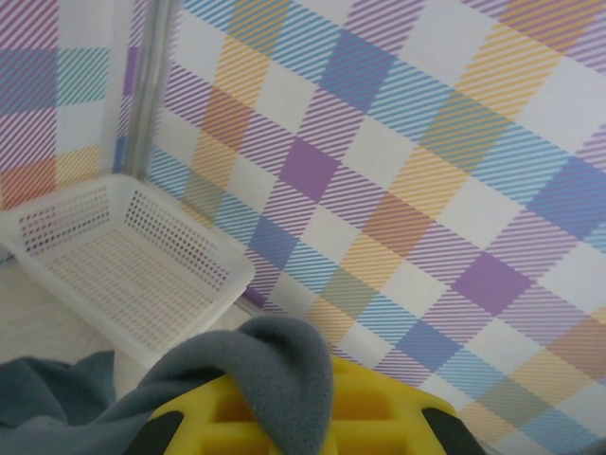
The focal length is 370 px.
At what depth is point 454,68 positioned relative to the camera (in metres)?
0.488

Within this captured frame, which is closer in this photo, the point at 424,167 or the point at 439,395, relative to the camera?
the point at 424,167

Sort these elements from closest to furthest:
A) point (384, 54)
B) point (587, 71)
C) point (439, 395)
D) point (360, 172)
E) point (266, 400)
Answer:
point (266, 400) → point (587, 71) → point (384, 54) → point (360, 172) → point (439, 395)

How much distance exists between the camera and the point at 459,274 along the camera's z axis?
23.65 inches

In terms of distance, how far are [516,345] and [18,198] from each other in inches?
33.25

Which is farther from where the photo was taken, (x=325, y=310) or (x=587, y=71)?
(x=325, y=310)

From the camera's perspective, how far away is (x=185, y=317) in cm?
66.2

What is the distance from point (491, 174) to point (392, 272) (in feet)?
0.745

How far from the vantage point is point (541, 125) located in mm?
473

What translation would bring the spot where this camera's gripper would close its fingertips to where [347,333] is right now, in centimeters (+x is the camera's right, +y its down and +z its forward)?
(10.0, 17.4, 65.2)

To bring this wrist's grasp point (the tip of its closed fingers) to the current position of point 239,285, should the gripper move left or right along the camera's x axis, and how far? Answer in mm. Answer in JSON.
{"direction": "left", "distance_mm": 101}

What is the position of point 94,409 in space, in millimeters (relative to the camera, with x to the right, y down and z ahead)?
(-260, 230, 470)

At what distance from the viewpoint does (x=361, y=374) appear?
0.075 metres

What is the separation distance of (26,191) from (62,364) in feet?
0.949

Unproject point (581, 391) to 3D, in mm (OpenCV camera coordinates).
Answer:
(460, 262, 596)

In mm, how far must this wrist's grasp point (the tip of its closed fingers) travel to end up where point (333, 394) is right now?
24

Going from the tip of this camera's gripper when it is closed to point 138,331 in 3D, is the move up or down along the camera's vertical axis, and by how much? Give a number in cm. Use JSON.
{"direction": "down", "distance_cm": 13.3}

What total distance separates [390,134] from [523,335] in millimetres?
390

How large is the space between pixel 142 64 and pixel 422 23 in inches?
18.26

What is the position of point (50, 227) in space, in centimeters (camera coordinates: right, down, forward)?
(-42.5, -0.1, 63.4)

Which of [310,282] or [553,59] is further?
[310,282]

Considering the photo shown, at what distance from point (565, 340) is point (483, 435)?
10.61 inches

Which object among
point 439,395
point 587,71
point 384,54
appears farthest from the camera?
point 439,395

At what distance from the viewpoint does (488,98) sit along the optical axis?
48.5 centimetres

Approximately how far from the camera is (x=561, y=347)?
0.580 metres

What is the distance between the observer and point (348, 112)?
568mm

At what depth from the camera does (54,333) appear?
55.7cm
